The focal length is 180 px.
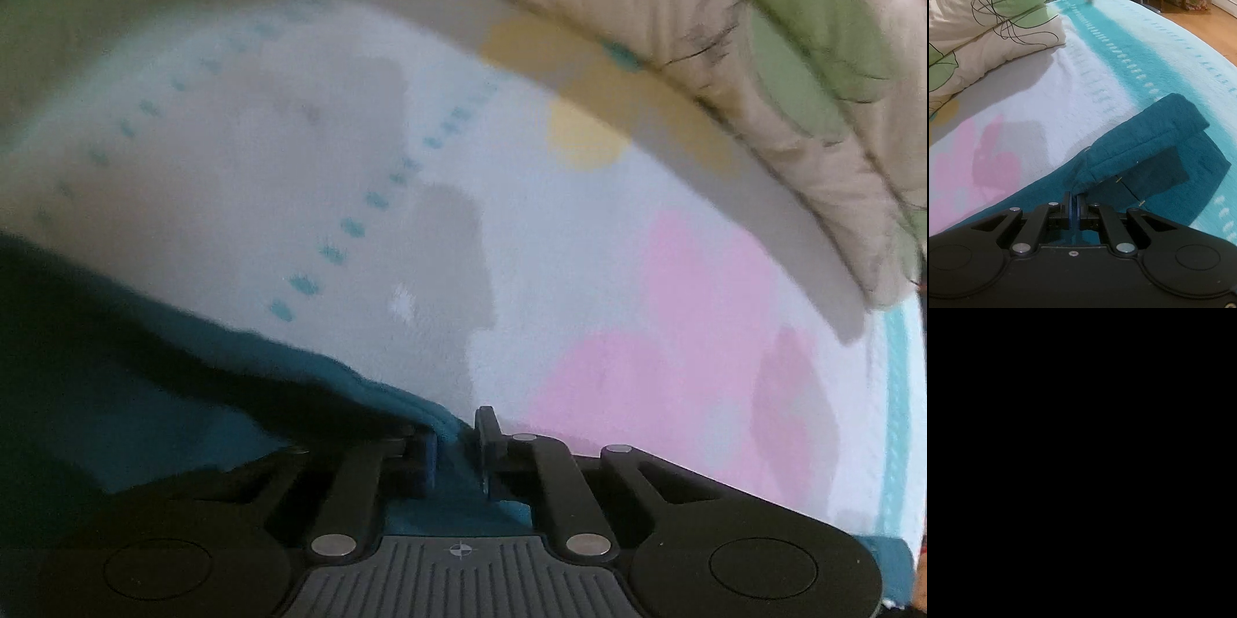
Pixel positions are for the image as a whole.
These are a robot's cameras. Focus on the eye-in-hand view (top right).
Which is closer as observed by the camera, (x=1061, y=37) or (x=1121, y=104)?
(x=1121, y=104)

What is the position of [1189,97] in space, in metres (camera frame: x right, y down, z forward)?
(0.159, -0.085, 0.223)

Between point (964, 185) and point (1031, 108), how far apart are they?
16.8 centimetres

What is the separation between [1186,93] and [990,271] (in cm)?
29.1

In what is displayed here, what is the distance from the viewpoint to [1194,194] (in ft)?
0.48

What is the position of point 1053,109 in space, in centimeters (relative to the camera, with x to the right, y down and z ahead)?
(-4.4, -6.8, 26.1)

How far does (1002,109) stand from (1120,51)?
0.798 ft

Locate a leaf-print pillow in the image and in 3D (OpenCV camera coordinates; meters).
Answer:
(966, 47), at (-0.230, -0.216, 0.254)

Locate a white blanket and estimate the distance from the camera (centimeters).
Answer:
(1049, 107), 26.4 centimeters

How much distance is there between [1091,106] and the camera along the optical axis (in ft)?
0.81

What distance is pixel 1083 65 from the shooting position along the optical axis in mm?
292

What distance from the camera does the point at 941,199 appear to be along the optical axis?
238 millimetres

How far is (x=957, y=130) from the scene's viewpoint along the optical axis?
0.30 m

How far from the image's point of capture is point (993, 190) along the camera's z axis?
0.22 m

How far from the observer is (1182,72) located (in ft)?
0.81

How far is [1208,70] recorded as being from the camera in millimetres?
239

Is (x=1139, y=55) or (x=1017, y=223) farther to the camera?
(x=1139, y=55)

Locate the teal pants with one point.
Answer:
[1155,147]

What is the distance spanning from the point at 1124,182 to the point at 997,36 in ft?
1.11
